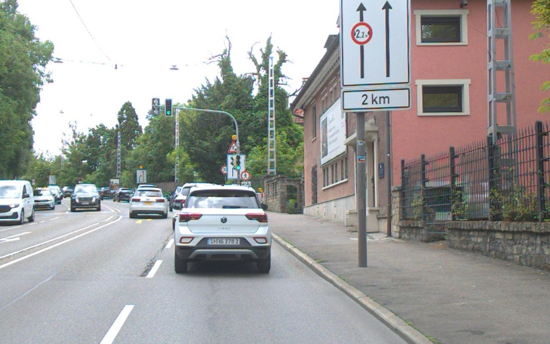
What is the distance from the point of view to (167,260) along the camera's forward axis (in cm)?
1543

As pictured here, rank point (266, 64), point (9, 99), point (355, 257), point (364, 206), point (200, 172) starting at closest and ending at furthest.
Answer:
point (355, 257) < point (364, 206) < point (9, 99) < point (266, 64) < point (200, 172)

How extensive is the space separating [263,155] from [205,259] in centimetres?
3726

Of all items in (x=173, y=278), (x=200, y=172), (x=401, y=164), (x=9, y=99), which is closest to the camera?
(x=173, y=278)

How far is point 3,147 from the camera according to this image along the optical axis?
45911 mm

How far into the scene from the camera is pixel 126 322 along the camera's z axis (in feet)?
27.0

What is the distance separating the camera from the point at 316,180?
35458 millimetres

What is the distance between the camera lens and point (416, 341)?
722 centimetres

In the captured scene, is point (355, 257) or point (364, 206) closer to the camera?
point (355, 257)

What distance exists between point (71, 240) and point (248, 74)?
38913 mm

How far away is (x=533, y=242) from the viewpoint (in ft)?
39.9

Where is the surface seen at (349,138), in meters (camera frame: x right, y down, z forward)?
(2.51, -1.07, 24.88)

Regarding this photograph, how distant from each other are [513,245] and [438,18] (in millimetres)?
9747

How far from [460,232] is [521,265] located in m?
3.11

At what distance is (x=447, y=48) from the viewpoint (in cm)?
2072

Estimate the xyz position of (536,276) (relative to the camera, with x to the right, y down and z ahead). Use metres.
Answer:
(3.83, 1.46, 10.86)

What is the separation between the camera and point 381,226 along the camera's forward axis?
22.0 metres

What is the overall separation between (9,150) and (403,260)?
121ft

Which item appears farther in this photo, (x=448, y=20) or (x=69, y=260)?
(x=448, y=20)

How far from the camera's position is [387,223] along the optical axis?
21.3 metres

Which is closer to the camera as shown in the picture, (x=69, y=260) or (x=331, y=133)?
(x=69, y=260)

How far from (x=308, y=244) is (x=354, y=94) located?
428 centimetres

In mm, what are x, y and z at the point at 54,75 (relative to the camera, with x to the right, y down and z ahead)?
(-19706, -8174, 64742)
